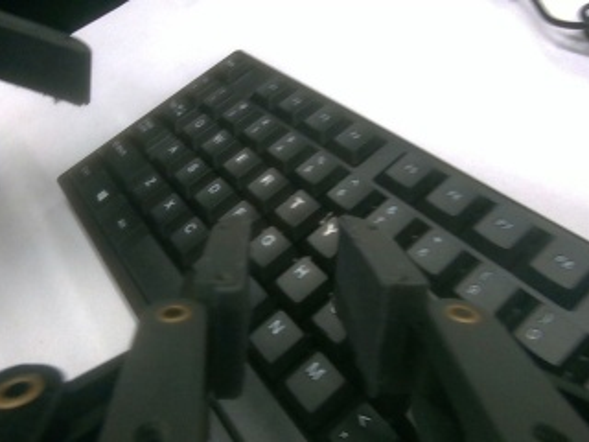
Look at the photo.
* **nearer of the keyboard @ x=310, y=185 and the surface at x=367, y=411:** The surface at x=367, y=411.
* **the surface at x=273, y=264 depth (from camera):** 14 cm.
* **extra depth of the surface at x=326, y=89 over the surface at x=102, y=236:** 6 cm.
